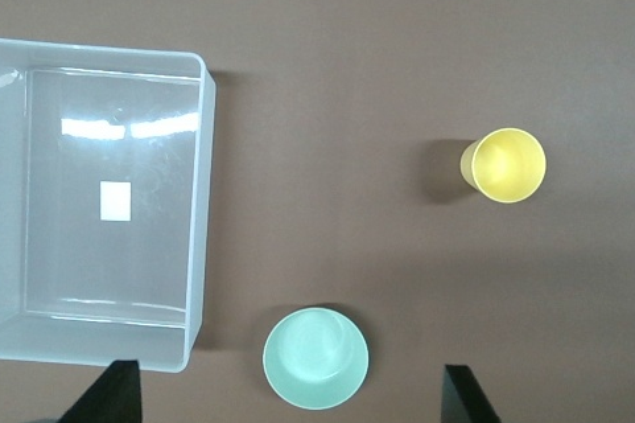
### narrower than 53 mm, the bowl seen at (316, 358)?
no

### Tell me how far into the scene the bowl seen at (316, 358) sits, measured from the camera. Report lengths in millimeters.
around 624 mm

